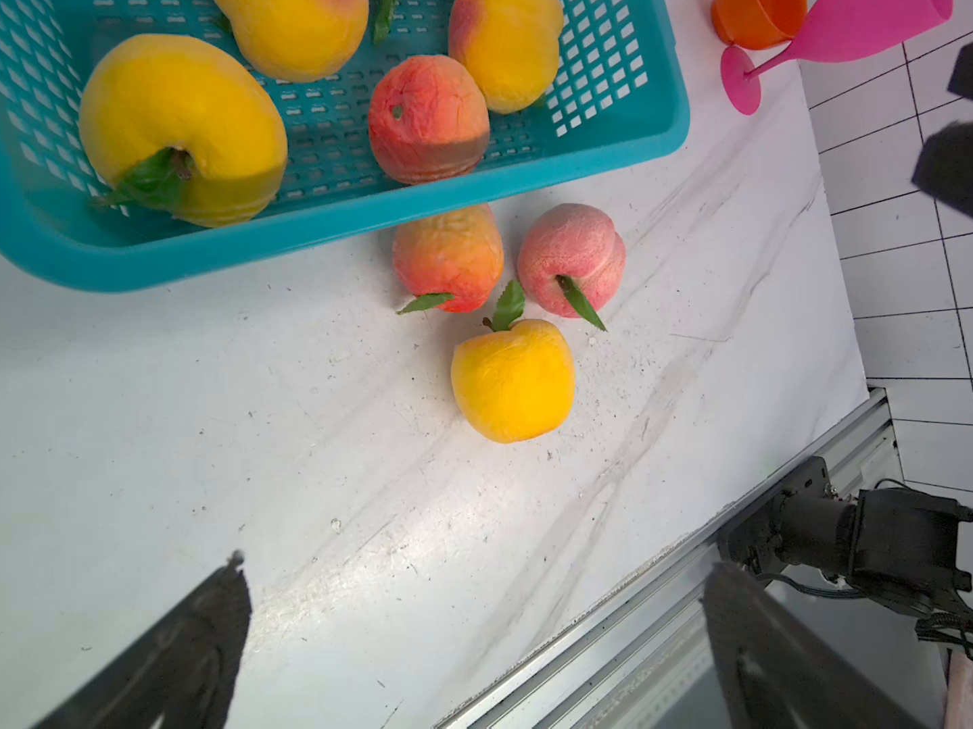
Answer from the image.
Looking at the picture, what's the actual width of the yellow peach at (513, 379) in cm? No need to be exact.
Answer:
about 7 cm
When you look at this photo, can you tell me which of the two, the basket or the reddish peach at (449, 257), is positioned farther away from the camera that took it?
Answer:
the reddish peach
